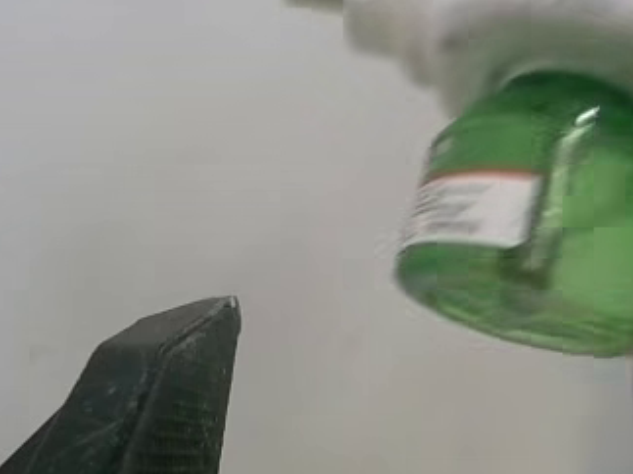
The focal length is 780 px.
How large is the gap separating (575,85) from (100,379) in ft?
0.239

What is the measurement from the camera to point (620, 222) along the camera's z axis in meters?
0.103

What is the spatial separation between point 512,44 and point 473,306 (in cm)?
3.8

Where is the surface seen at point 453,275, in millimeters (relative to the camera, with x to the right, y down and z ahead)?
(19, 5, 108)

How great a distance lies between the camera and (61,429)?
0.232 feet

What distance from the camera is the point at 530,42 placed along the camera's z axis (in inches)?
4.17

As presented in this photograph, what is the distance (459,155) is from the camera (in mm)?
110

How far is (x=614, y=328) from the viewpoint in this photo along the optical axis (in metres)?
0.104

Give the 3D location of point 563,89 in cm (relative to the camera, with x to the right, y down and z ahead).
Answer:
(3.5, -2.1, 10.6)

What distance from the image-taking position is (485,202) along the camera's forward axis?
0.342ft

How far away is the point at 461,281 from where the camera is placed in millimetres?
108

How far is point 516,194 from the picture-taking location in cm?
10.3

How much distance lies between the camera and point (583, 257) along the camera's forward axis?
102mm

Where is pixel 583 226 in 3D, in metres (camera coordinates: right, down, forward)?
(0.036, -0.002, 0.102)
